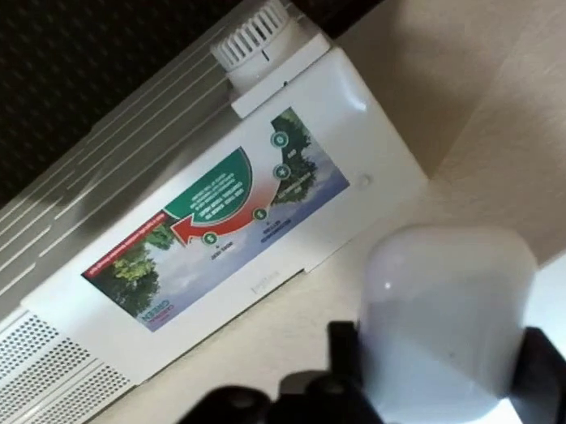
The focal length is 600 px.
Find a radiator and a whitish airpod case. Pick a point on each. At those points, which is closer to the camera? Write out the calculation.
Radiator: at (269, 216), depth ~ 46.2 cm
Whitish airpod case: at (445, 322), depth ~ 14.9 cm
Comparison: 14.9 < 46.2
Closer to the camera: whitish airpod case
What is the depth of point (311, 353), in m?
0.420
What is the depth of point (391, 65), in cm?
70.0
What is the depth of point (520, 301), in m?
0.151
